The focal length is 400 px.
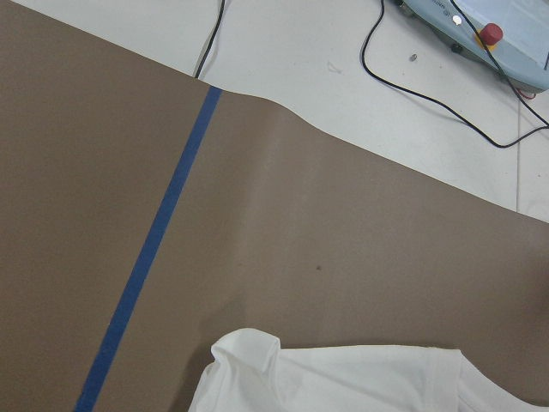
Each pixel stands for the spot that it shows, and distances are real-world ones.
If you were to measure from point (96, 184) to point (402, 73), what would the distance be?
43.5 centimetres

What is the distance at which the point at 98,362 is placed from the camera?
240mm

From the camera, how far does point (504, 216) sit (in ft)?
1.23

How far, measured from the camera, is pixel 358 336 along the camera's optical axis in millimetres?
295

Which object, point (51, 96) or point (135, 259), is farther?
point (51, 96)

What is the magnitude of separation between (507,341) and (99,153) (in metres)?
0.35

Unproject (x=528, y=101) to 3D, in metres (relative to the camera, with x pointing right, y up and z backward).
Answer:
(0.385, 0.162, -0.603)

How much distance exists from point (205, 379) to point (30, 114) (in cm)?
21.6

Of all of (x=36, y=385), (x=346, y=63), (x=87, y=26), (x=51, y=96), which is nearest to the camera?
(x=36, y=385)

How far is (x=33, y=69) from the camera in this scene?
28.9cm

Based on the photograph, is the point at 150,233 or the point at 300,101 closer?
the point at 150,233

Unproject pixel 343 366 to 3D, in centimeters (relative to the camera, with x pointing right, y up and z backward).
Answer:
(4.9, -11.2, -28.3)

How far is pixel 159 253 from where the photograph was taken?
27.1cm

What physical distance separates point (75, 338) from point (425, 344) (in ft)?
0.81

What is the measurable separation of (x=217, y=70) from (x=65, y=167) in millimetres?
241

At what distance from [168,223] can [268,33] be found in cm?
32.5

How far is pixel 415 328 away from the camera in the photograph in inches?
12.21

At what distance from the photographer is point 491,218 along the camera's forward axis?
368 mm

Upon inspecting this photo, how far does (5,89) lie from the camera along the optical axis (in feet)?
0.91

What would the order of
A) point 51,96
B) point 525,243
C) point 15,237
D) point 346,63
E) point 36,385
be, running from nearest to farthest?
point 36,385 < point 15,237 < point 51,96 < point 525,243 < point 346,63

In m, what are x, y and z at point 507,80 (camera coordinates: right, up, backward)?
(0.338, 0.186, -0.579)

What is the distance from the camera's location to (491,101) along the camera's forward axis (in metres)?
0.58

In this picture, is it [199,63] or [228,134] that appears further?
[199,63]
